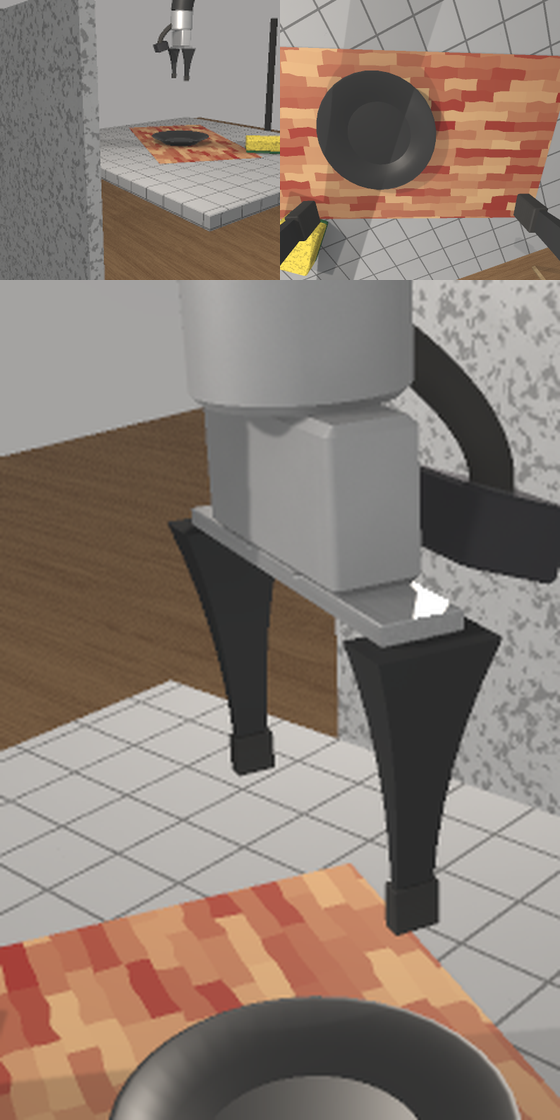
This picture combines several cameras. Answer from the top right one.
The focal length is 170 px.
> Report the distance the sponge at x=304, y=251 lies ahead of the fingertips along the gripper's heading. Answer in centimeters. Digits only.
13.8
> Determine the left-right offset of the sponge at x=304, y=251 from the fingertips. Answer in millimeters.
left: 183
